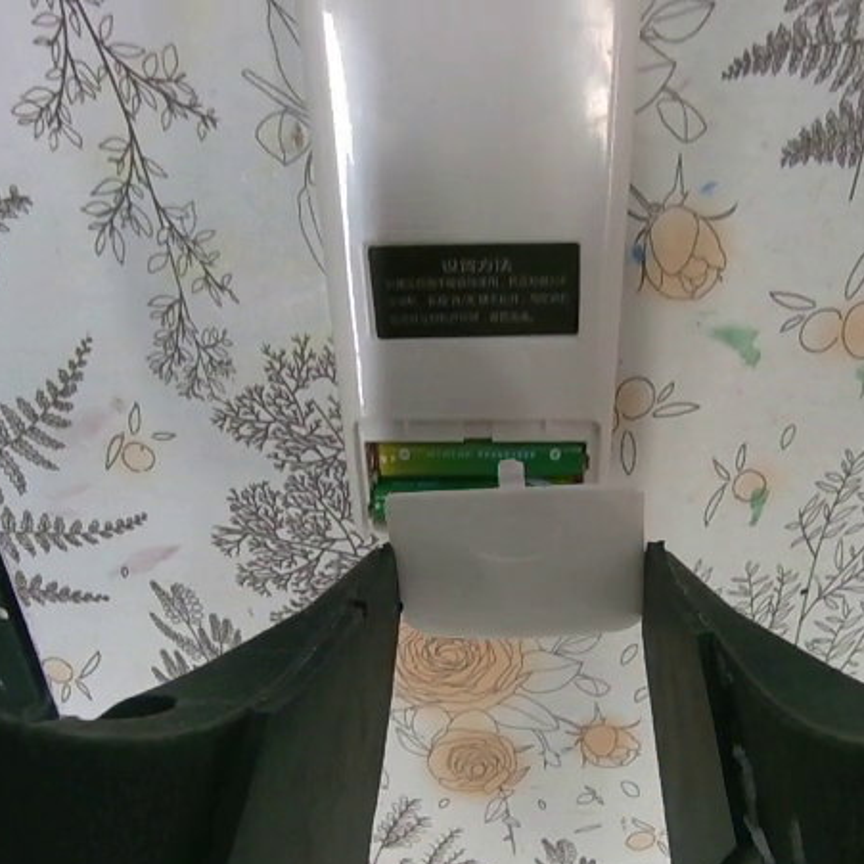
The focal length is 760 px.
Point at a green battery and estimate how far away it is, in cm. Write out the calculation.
Pixel: (468, 458)
Edges: (370, 460), (585, 460)
Apparent size = 585 - 370 = 215 px
True size ~ 4.4 cm
Depth = focal length * true size / apparent size = 760 * 4.4 / 215 = 15.6 cm
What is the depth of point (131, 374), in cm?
15.8
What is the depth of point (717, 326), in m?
0.158
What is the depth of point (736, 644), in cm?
9.5
